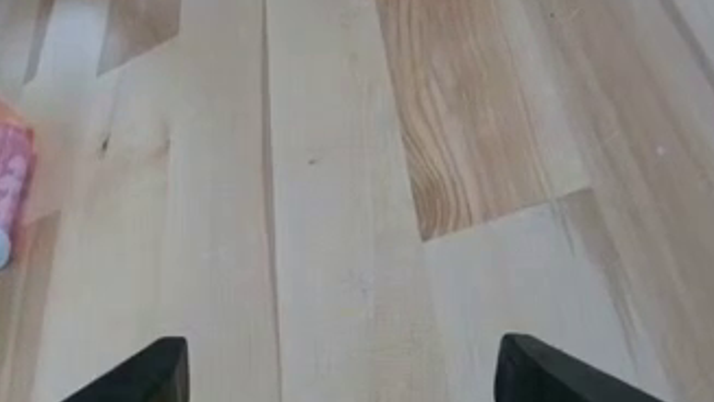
(1) Depth of pixel (219, 79) from the viewer?
A) 61 mm
B) 273 mm
C) 101 mm
D) 166 mm
Solution: B
(2) Depth check: is pixel (697, 298) in front of pixel (677, 108) from the camera's point of view?
A) No
B) Yes
Solution: B
(3) Pixel (479, 293) is it farther from camera than pixel (282, 132)?
A) No
B) Yes
Solution: A
(4) Range to pixel (463, 250)?
A) 185 mm
B) 333 mm
C) 1089 mm
D) 603 mm
Solution: A
